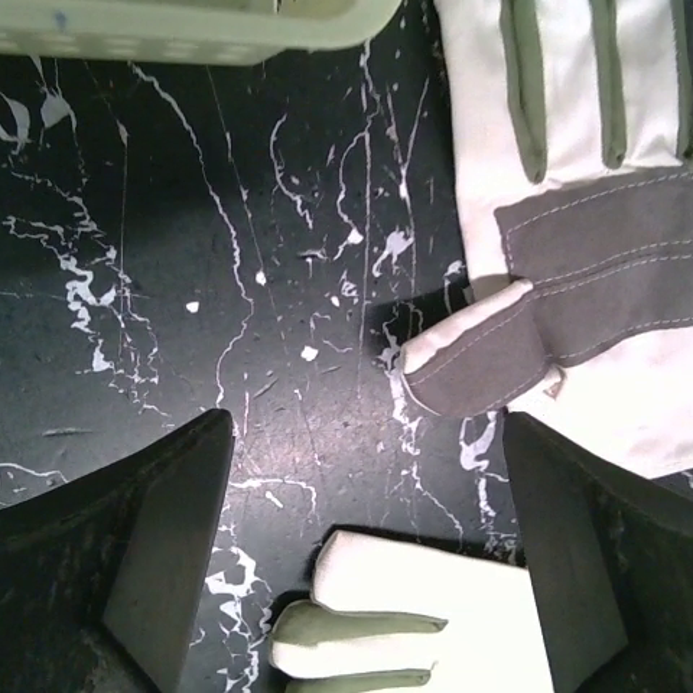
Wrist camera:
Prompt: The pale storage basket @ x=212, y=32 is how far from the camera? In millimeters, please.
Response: 110 mm

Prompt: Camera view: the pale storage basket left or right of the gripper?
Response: Left

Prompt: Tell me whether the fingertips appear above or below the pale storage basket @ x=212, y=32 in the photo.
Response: Below

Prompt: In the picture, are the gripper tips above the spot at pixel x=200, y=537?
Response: Yes

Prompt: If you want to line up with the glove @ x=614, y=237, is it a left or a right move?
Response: Right

